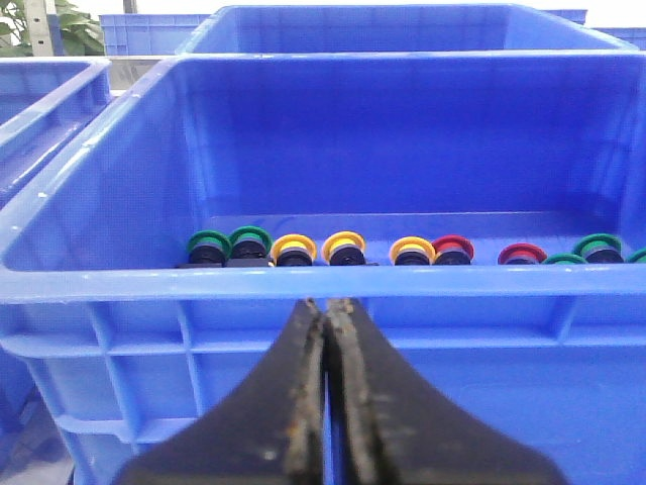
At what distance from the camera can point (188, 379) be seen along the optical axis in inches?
7.43

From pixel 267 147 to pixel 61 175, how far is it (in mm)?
247

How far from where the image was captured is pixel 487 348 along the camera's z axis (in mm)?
183

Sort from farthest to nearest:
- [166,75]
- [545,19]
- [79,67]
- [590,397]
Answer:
[545,19] > [79,67] > [166,75] > [590,397]

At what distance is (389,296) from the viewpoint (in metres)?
0.162

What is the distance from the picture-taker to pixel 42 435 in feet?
0.947

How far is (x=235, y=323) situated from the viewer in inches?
6.87

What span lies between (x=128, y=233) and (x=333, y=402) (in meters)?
0.235

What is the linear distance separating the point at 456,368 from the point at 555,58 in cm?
34.6

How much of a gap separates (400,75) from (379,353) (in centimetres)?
38.1

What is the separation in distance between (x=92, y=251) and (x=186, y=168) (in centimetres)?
18.9

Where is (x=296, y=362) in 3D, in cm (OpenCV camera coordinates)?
(-0.5, 2.3, 8.3)

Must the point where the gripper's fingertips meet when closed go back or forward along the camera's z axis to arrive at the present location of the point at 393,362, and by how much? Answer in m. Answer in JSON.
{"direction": "back", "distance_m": 0.033}

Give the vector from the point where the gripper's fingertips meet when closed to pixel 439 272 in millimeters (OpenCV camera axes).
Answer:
(39, -16, 51)

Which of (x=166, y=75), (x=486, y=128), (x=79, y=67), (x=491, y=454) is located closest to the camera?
(x=491, y=454)

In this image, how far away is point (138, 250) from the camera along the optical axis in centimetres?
32.0

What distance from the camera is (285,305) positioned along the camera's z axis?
6.64 inches

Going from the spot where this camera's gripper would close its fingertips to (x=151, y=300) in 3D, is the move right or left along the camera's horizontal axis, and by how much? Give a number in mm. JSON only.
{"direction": "left", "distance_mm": 57}

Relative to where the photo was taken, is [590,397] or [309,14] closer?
[590,397]

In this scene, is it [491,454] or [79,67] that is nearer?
[491,454]

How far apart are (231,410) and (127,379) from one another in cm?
13.7

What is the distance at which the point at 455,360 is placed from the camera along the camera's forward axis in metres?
0.187

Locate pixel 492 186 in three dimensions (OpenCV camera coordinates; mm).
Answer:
(166, -35, 493)

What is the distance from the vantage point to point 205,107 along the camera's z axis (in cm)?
44.0

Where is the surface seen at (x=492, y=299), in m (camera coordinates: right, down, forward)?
(0.057, 0.026, 0.170)

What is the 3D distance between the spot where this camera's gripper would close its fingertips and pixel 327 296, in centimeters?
4.4

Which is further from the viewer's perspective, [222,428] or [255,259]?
[255,259]
